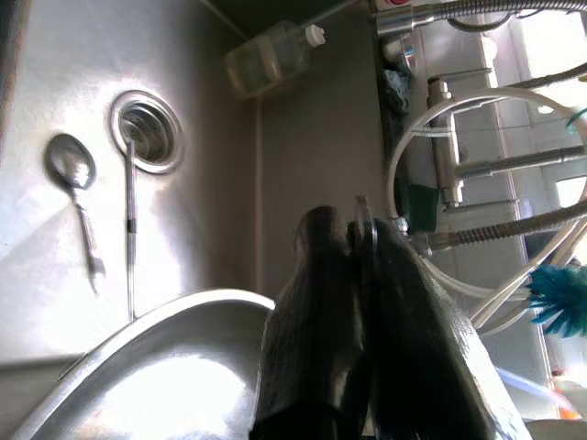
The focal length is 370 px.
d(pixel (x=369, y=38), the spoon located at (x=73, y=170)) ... 44.8 cm
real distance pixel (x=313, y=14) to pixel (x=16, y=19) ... 42.6 cm
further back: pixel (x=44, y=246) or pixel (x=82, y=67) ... pixel (x=82, y=67)
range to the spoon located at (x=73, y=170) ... 37.6 cm
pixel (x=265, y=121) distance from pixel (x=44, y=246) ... 40.5 cm
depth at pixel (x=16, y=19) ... 35.1 cm
